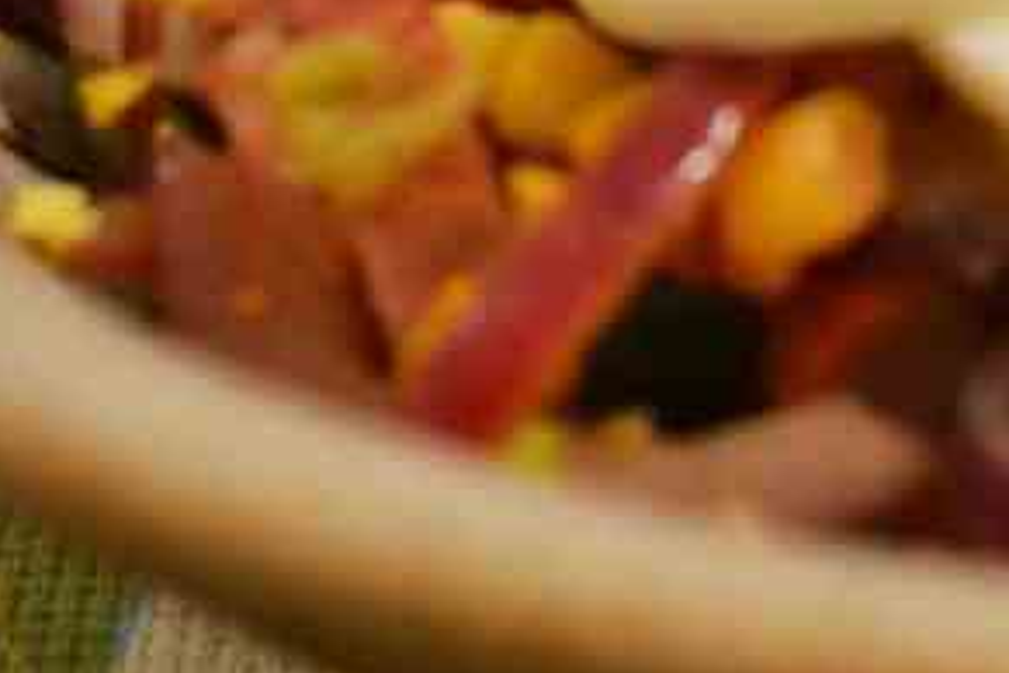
(1) How far is the corn kernel at (802,189) from me, looking through this camera, in mm? Just the number.
Solution: 197
(2) the depth at the red onion slice at (591,251), in mm? Just the number.
Solution: 197
(3) Could you check which is nearer to the camera, pixel (275,431) or pixel (615,88)?
Solution: pixel (275,431)
(4) ok so pixel (920,633) and pixel (781,84), which one is further away from the camera in this shot
Solution: pixel (781,84)
(5) what's the real distance the corn kernel at (802,189) to pixel (615,88)
Give it in mm. Just the number.
Solution: 14
(6) how far is it pixel (781,84) to the red onion slice at (591,251)
Give it in mm. Just the number.
Solution: 15
